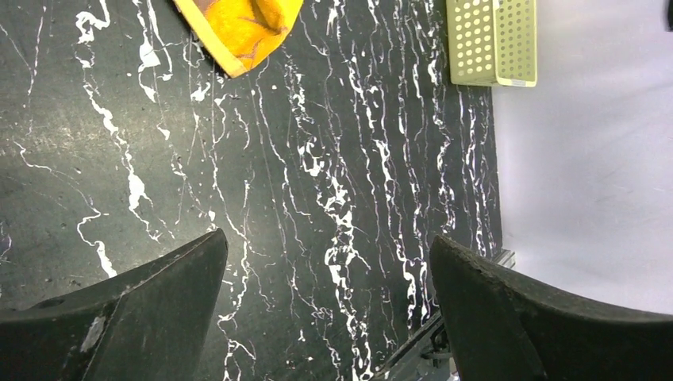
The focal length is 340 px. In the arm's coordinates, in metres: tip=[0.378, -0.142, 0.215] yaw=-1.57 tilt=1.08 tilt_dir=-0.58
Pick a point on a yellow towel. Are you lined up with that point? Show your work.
Yellow towel: at (241, 28)
Spot straight below the gripper: (163, 208)
Offset right in the image ≈ 0.068 m
Offset up in the image ≈ 0.165 m
Image right, in the arm's axes = (cos(yaw), sin(yaw)) = (cos(-1.57), sin(-1.57)) = (0.001, -1.000)
Image up, in the arm's axes = (-sin(yaw), cos(yaw)) = (1.000, 0.001)
Move = offset right × image right + offset up × image up = 0.068 × (0.001, -1.000) + 0.165 × (1.000, 0.001) = (0.165, -0.068) m
New position = tip + move = (0.378, -0.142) + (0.165, -0.068) = (0.543, -0.210) m
Length of the move = √(0.165² + (-0.068)²) = 0.178 m
Lined up (within 0.02 m)? 0.178 ≥ 0.02, so no
